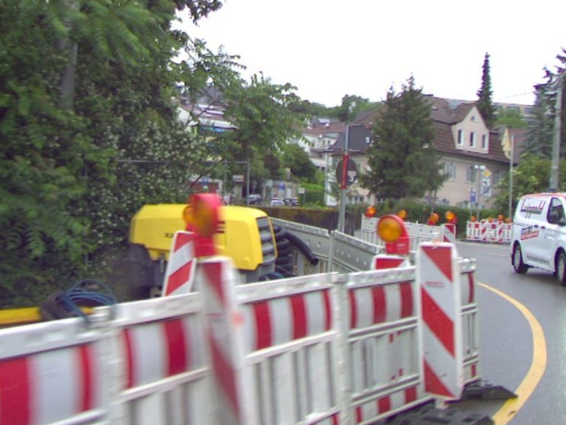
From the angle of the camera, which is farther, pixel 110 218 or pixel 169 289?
pixel 110 218

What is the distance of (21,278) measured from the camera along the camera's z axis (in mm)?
8828

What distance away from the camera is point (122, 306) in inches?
321

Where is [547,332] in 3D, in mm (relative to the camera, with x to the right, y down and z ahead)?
(3156, 1403, 9859)

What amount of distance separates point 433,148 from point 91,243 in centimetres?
5482

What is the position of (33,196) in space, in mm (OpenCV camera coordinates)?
(-2857, -169, 8111)

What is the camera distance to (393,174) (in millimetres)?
60978

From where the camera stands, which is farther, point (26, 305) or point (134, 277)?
point (134, 277)

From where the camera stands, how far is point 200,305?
9705 mm

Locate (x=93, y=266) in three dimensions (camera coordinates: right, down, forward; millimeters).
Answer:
(-2633, 735, 9974)

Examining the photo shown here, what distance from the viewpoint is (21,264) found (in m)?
8.86

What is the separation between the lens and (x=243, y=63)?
11524mm

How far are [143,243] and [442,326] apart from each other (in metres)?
12.4

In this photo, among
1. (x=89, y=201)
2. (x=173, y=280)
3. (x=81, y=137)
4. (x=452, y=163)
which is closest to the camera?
(x=173, y=280)

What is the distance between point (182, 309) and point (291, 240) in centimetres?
245

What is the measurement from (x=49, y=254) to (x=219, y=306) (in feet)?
7.89

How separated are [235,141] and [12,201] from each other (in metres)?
4.23

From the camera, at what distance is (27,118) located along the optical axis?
367 inches

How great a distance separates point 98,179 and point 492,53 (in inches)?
3055

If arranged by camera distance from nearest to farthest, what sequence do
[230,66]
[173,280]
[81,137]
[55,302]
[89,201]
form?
[55,302] < [173,280] < [81,137] < [89,201] < [230,66]

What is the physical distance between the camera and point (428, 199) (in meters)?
57.0

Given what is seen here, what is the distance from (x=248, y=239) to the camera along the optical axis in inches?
375

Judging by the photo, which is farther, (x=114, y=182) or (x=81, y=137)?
(x=114, y=182)
